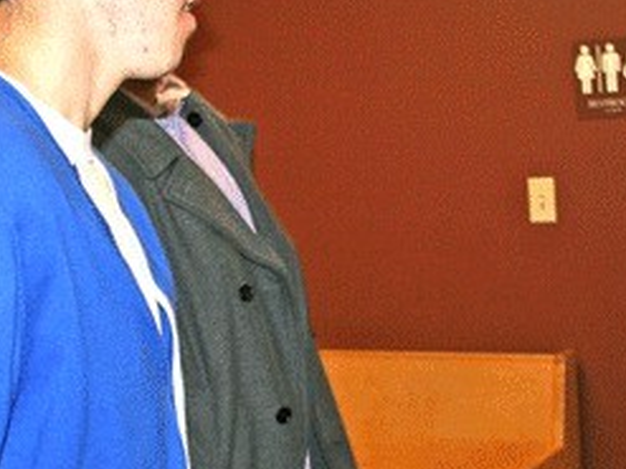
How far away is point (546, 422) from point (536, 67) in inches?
38.6

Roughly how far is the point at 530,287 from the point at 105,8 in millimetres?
2708

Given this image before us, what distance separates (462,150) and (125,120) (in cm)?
225

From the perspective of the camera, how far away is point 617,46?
3658 millimetres

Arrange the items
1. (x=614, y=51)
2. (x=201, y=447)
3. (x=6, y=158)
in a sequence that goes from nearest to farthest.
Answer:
(x=6, y=158) < (x=201, y=447) < (x=614, y=51)

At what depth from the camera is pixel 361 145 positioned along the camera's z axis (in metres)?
4.11

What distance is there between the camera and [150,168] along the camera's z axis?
69.6 inches

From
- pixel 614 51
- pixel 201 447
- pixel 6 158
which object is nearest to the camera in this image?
pixel 6 158

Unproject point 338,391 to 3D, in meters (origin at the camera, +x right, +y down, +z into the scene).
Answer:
(0.08, 0.46, 4.09)

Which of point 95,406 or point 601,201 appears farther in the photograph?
point 601,201

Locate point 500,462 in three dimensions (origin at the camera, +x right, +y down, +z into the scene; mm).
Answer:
(508, 620, 3732)

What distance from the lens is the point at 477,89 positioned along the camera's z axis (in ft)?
12.8

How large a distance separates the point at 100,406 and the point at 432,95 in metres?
2.87

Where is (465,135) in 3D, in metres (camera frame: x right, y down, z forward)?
(0.43, -0.28, 3.93)

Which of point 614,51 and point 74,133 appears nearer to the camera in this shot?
point 74,133

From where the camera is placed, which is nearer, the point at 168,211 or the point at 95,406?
the point at 95,406

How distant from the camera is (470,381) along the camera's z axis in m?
3.85

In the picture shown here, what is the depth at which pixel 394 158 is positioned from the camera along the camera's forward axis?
13.3ft

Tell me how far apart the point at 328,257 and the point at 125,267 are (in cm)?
293

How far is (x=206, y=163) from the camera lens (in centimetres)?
193

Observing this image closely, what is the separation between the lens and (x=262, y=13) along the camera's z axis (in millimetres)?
4228

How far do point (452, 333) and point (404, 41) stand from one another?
86 centimetres

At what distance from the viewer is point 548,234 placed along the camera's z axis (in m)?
3.83
